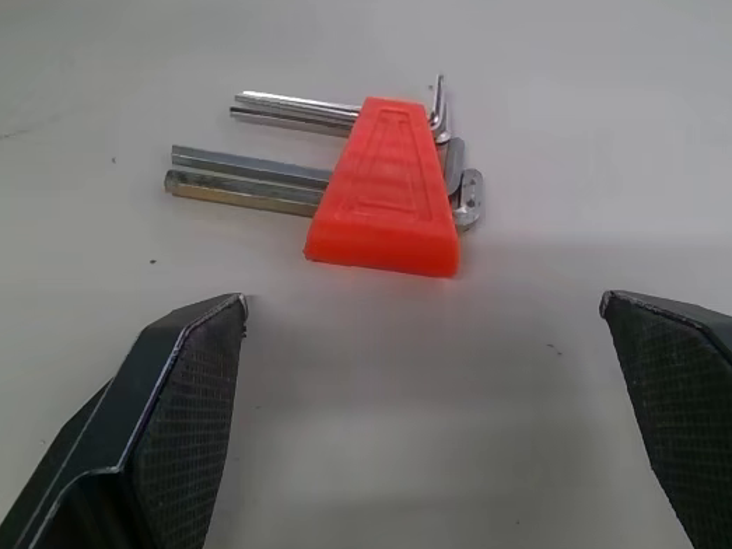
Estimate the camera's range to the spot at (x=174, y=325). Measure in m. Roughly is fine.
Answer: 0.08 m.
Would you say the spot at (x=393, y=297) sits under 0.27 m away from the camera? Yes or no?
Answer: Yes.
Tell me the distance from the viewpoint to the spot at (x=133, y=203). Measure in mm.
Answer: 115 mm.
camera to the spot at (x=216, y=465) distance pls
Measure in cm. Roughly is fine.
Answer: 8 cm.
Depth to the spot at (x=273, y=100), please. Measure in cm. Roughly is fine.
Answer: 13 cm.
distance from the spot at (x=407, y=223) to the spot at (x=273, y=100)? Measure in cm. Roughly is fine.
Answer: 5 cm.
